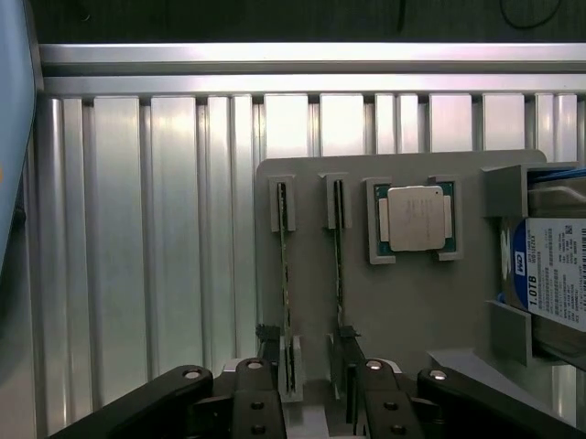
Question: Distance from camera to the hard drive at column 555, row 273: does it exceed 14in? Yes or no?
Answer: no

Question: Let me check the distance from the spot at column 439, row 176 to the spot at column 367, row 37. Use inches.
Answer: 40.7

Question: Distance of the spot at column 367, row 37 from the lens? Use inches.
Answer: 43.9

